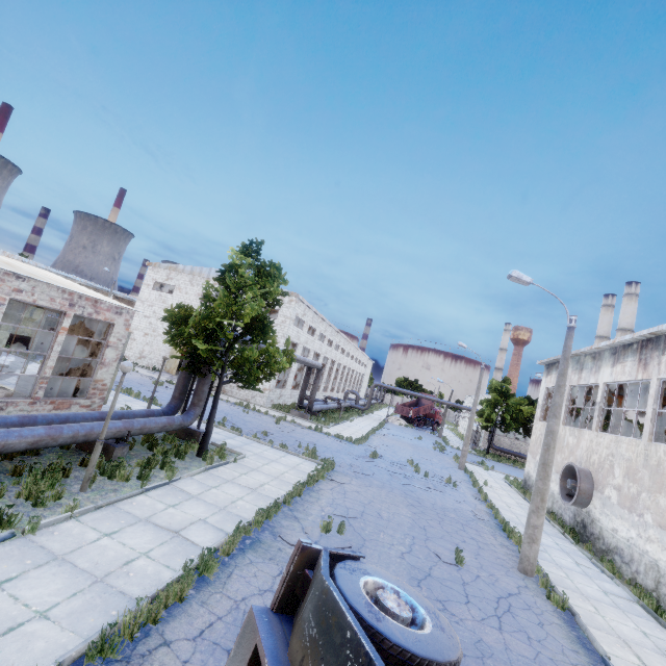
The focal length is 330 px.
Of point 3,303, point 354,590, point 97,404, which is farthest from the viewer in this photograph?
point 97,404

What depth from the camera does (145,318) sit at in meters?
36.8

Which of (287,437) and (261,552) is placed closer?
(261,552)

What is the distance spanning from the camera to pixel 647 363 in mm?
14508

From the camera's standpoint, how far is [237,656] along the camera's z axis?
3.07m

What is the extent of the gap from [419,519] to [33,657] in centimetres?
1204

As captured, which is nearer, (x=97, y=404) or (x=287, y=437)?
(x=97, y=404)

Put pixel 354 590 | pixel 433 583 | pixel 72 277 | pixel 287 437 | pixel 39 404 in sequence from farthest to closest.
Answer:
pixel 72 277 → pixel 287 437 → pixel 39 404 → pixel 433 583 → pixel 354 590

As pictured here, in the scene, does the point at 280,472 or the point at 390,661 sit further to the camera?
the point at 280,472

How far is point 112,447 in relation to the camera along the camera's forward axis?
35.4 ft

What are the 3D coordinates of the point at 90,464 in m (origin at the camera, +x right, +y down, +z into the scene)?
(-6.34, 3.43, 8.69)

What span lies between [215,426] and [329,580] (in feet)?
57.9

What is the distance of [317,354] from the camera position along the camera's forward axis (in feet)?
150

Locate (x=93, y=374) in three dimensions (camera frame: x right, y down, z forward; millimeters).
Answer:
(-9572, 1640, 13289)

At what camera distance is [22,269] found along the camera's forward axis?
1184 centimetres

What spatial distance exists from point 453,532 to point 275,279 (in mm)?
12323

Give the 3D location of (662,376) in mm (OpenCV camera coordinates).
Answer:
(13306, 1745, 13453)

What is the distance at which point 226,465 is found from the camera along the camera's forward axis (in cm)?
1337

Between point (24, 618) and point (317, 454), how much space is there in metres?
14.9

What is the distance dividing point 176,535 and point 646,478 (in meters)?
16.8

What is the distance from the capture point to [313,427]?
91.9 ft

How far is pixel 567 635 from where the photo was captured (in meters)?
8.20

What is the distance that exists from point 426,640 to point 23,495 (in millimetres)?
9358
